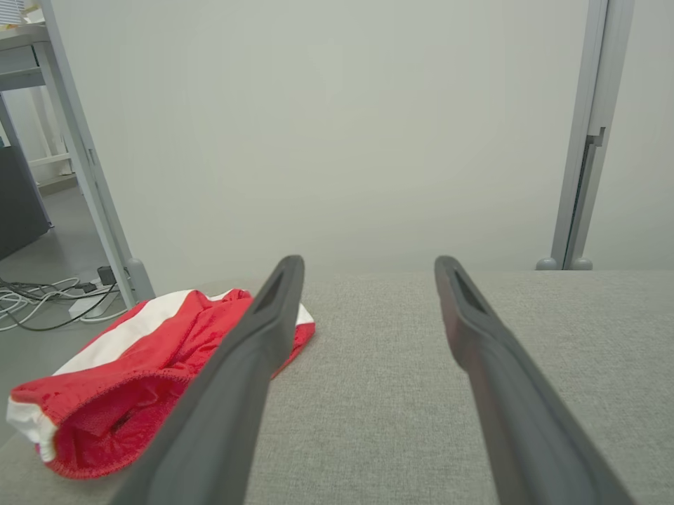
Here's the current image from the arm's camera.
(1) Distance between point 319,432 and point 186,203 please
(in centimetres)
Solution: Approximately 69.6 centimetres.
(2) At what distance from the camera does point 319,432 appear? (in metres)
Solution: That's 0.245 metres.
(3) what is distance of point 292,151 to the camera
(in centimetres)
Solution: About 70.2 centimetres.
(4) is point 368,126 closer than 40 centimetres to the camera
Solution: no
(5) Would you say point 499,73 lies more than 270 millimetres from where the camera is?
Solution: yes
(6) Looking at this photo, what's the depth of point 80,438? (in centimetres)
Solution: About 24.0 centimetres from the camera.
